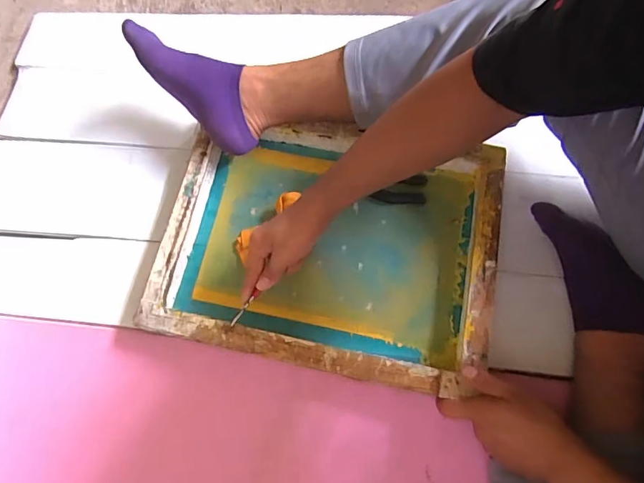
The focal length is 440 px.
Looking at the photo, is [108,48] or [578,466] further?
[108,48]

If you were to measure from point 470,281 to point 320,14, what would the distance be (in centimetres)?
52.6

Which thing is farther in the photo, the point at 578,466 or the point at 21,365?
the point at 21,365

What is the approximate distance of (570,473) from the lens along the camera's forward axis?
0.42 metres

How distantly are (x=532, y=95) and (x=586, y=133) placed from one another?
13.2 cm

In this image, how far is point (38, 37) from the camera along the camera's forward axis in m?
0.78

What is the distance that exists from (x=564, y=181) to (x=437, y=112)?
307 mm

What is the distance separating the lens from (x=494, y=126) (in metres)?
0.44

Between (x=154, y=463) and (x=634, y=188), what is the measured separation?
66.1 centimetres

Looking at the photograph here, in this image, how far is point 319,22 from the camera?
77.4 cm

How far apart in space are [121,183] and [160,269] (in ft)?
0.57

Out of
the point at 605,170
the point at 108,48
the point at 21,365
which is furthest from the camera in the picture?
the point at 108,48

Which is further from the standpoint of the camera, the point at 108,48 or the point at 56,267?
the point at 108,48

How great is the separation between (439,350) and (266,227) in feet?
0.91

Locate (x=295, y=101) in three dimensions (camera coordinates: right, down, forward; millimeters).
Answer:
(-36, -191, 596)

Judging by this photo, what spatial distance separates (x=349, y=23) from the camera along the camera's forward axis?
0.77 metres

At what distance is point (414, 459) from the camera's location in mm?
540

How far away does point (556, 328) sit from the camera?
0.58 m

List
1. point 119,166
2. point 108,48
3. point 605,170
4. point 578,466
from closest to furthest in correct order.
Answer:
point 578,466 → point 605,170 → point 119,166 → point 108,48

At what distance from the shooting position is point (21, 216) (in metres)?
0.67

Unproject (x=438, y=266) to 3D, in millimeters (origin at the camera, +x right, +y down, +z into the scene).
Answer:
(165, 35, 618)

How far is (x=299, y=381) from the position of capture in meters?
0.58

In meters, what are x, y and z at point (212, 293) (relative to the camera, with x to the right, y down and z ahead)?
(-0.155, 0.074, 0.620)
